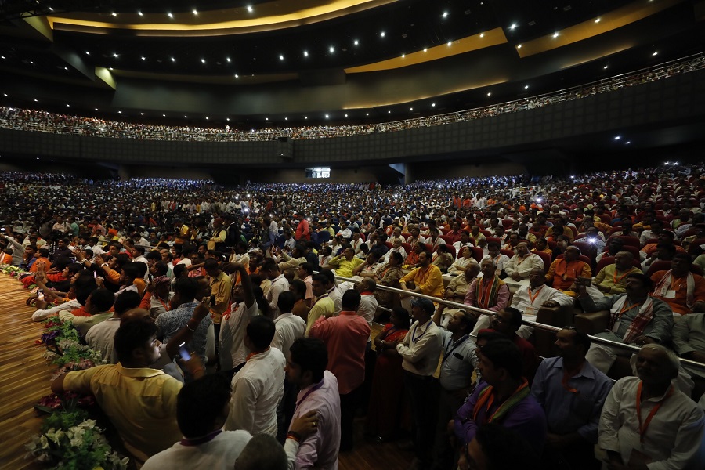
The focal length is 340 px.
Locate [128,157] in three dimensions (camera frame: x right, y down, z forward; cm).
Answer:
(-1562, -537, 2397)

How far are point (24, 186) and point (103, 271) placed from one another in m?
21.7

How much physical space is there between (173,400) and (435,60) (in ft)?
82.5

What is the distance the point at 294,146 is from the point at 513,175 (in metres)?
14.2

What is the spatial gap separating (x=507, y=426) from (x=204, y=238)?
9.01m

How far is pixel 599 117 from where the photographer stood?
13641mm

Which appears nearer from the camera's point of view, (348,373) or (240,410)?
(240,410)

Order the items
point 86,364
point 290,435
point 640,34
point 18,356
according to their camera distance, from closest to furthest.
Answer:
point 290,435 → point 86,364 → point 18,356 → point 640,34

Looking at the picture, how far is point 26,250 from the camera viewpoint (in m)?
7.77

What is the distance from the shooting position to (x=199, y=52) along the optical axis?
75.4 feet

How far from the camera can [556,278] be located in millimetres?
4645

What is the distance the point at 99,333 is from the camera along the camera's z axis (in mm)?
2479

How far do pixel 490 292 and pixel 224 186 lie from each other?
1052 inches

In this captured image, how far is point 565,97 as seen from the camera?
15.2 m

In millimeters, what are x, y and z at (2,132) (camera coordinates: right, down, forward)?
(-21674, -6335, 21344)

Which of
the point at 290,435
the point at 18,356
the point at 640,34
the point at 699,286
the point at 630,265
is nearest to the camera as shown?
the point at 290,435

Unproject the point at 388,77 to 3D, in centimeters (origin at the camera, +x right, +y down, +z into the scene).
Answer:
(260, -1123, 2462)

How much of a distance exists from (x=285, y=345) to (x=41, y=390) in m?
1.61

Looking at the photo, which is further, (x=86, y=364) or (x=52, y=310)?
(x=52, y=310)

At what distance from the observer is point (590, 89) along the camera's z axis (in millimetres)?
14391

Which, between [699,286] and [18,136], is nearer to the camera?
[699,286]

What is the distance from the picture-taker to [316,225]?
11.0 m

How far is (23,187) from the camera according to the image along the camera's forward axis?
19500 mm
